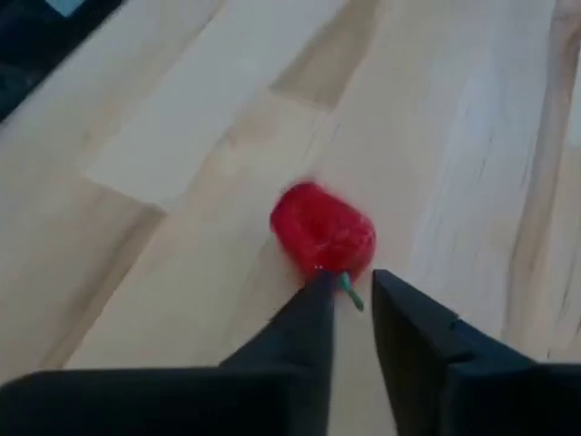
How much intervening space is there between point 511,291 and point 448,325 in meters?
0.07

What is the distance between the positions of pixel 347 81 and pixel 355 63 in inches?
0.47

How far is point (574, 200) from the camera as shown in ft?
0.44

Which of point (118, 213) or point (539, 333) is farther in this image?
point (118, 213)

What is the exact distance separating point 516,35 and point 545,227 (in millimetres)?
101

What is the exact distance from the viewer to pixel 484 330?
0.387ft

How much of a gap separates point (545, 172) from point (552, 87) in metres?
0.05

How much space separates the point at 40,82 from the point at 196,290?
0.431 ft

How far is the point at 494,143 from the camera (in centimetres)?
14.9

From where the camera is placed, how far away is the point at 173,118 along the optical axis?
6.72 inches

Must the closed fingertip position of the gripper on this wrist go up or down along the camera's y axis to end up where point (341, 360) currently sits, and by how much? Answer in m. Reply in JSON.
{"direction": "down", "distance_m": 0.024}

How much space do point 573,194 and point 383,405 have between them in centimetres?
10.2

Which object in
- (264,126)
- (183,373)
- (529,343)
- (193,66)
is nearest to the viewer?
(183,373)

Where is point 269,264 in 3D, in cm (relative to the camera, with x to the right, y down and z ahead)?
(-0.7, 1.6, 13.5)

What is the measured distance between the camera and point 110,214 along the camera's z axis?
15.1 centimetres

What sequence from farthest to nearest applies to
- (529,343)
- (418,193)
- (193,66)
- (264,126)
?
(193,66), (264,126), (418,193), (529,343)

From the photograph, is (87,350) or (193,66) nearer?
(87,350)

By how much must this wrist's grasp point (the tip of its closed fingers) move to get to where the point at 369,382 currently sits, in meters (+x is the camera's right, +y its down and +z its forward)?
(0.005, 0.030, 0.007)

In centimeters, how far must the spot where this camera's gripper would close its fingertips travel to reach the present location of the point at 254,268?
4.1

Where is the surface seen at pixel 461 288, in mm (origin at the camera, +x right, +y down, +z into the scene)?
(56, 23, 125)

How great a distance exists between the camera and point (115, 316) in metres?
0.13

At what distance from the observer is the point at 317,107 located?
0.546 ft

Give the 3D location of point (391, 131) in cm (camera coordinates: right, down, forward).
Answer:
(4.1, -3.5, 15.7)

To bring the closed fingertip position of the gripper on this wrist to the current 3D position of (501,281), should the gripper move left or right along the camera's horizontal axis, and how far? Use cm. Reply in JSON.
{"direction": "right", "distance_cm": 5.1}

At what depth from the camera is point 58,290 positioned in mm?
139

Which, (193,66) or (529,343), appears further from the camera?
(193,66)

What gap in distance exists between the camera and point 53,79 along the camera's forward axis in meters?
0.19
